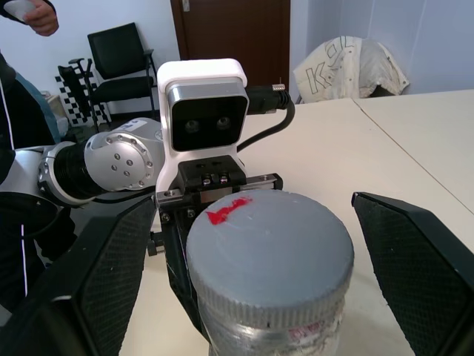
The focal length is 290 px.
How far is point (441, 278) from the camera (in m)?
0.061
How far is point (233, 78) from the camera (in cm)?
15.0
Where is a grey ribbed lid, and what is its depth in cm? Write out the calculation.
Pixel: (270, 267)
Opposite edges: (188, 255), (353, 262)
Apparent size = sqrt((353 - 188)**2 + (262 - 255)**2) = 165 px
Real size ~ 4.5 cm
Distance = focal length * real size / apparent size = 290 * 4.5 / 165 = 7.9 cm
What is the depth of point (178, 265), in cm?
13.4
